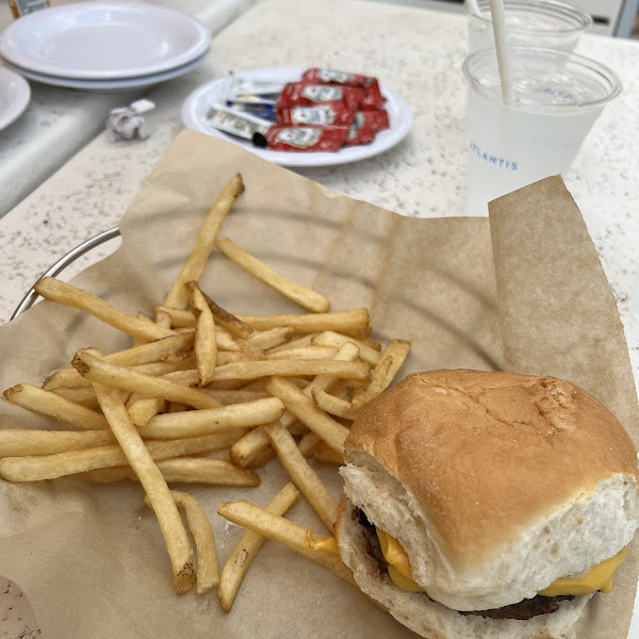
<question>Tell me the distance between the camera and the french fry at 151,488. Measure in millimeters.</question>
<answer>439mm</answer>
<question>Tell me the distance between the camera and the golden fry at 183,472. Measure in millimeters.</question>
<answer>463mm</answer>
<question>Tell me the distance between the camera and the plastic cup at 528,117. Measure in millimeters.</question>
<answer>535mm</answer>
